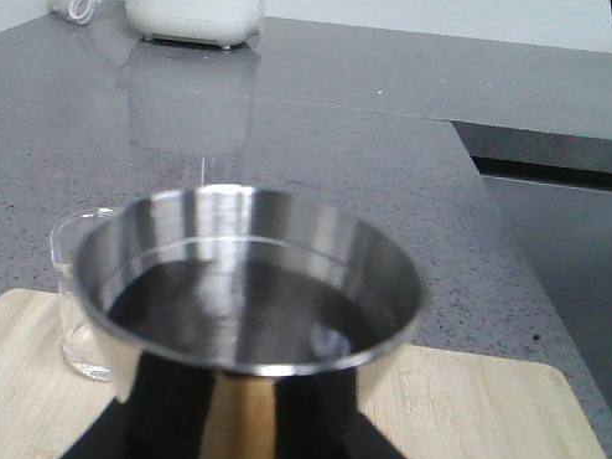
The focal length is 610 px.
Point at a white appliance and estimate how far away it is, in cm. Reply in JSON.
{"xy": [213, 6], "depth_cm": 88.4}
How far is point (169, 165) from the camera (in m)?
0.529
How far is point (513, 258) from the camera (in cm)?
43.0
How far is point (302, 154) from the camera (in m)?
0.579
